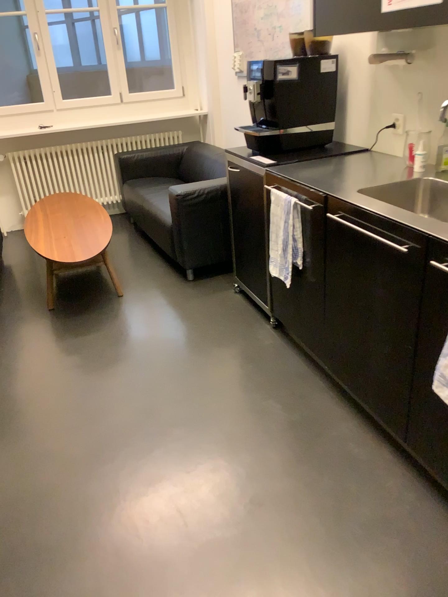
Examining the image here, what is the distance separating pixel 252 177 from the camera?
260 centimetres

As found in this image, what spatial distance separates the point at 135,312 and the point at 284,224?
122 cm

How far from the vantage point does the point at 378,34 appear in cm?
222

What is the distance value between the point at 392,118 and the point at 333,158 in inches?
13.3

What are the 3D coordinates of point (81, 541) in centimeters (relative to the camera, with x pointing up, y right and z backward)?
(-81, -46, -162)

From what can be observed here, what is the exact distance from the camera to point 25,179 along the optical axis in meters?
4.54

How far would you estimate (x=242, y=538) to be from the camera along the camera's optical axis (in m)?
1.59

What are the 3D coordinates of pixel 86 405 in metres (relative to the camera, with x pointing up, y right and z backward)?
(-0.52, -0.62, -2.27)

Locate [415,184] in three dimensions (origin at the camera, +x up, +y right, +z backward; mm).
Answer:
(450, 803, -2074)

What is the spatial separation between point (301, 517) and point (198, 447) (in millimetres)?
500

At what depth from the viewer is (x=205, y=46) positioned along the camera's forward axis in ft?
14.9

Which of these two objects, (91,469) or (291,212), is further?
(291,212)

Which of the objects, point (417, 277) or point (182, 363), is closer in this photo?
point (417, 277)

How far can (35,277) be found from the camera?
12.2ft

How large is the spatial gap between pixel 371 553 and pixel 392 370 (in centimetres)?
59

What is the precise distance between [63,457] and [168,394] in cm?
53

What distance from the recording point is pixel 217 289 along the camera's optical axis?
131 inches

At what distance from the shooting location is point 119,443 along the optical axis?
6.65 feet

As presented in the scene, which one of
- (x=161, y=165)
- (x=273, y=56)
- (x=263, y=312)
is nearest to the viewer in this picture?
(x=263, y=312)

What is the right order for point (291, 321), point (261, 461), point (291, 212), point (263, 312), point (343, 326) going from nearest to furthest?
point (261, 461) < point (343, 326) < point (291, 212) < point (291, 321) < point (263, 312)

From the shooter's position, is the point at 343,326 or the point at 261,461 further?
the point at 343,326

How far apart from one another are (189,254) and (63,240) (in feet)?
2.71

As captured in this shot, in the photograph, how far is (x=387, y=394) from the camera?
5.95 ft
